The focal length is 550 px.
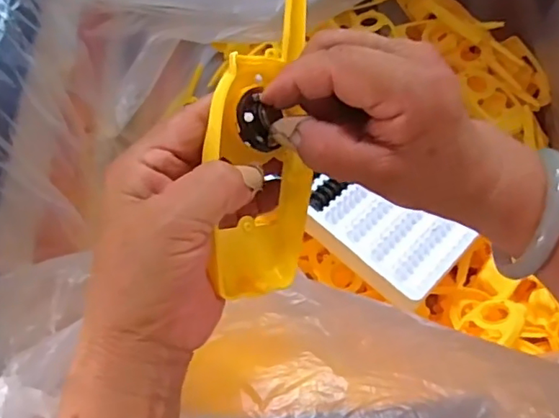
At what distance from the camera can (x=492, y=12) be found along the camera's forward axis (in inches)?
33.96

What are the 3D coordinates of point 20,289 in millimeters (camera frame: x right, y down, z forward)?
(-144, 44, 305)

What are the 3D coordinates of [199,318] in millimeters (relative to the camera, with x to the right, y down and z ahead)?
(-34, 46, 235)

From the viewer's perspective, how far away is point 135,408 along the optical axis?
21.8 centimetres

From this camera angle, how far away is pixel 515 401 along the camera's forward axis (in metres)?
0.29

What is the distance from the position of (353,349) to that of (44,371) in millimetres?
158

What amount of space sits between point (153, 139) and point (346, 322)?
159mm

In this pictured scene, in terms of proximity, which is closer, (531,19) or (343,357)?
(343,357)

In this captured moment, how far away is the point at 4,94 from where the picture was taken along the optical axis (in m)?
0.37

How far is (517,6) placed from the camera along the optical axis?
811mm

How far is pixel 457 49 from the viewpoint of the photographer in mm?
765

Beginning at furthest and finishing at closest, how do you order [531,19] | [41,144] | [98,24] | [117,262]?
[531,19] > [98,24] > [41,144] > [117,262]

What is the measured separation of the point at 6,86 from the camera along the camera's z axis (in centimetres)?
36.7

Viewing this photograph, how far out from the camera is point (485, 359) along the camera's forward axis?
0.32 metres

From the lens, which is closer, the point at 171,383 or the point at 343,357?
the point at 171,383

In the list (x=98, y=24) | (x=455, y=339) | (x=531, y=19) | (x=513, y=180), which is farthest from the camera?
(x=531, y=19)

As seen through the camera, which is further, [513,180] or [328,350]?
[328,350]

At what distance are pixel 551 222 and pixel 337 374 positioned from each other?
12.9 centimetres

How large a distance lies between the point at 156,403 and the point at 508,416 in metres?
0.17

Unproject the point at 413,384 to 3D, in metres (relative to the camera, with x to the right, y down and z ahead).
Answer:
(0.068, 0.089, 0.290)

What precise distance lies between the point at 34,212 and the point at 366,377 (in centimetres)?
26.4

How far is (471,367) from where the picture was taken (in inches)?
12.00

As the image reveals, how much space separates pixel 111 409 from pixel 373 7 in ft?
2.65
